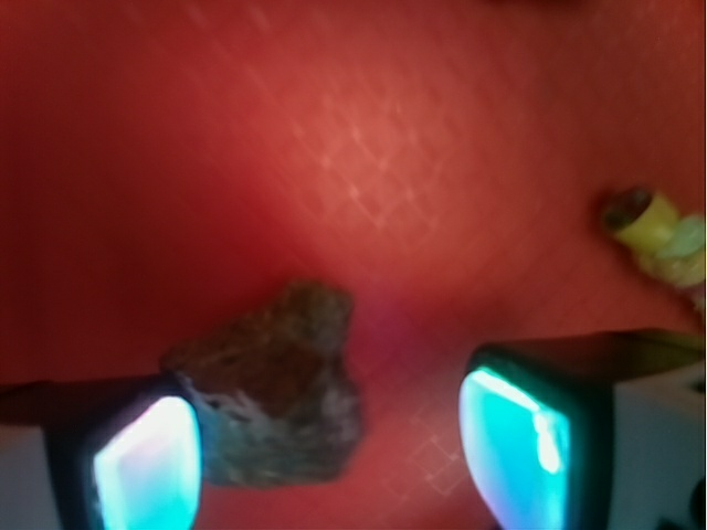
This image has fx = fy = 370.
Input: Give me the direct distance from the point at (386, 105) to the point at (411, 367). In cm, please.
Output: 5
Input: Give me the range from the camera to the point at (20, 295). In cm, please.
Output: 6
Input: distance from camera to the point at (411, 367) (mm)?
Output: 81
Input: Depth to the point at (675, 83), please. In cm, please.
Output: 8
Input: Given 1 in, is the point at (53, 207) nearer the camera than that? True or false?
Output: false
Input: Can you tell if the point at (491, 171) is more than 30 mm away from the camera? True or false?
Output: true
